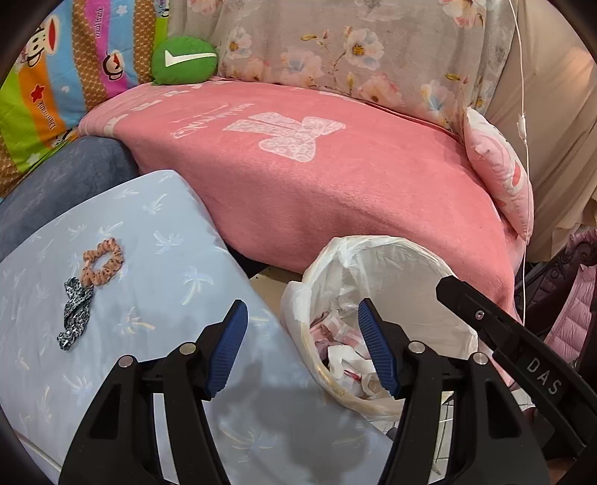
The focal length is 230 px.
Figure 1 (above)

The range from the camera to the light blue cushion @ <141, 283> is 226 mm.
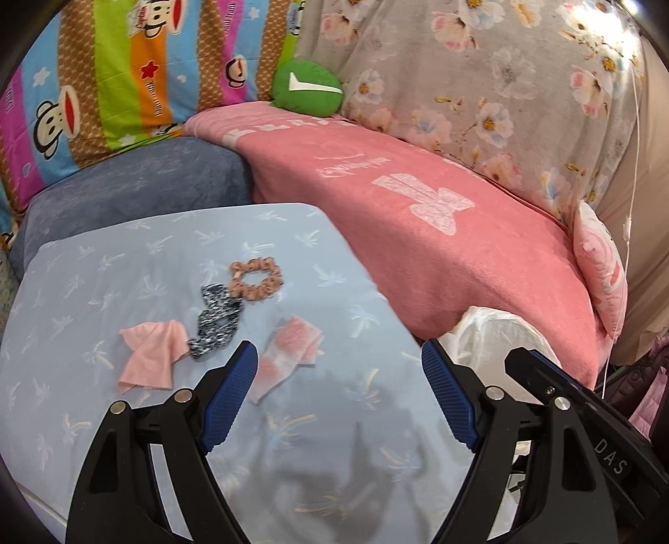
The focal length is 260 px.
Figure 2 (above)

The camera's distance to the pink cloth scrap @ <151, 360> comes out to 201 mm.
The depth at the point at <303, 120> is 876 mm.
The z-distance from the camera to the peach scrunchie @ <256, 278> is 336 mm.
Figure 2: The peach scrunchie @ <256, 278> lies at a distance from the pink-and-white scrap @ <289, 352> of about 129 mm.
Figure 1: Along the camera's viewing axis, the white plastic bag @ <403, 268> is 345 mm out.
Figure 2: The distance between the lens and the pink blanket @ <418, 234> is 457 mm.
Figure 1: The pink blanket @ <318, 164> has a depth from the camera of 378 mm.
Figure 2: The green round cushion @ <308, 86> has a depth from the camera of 960 mm.
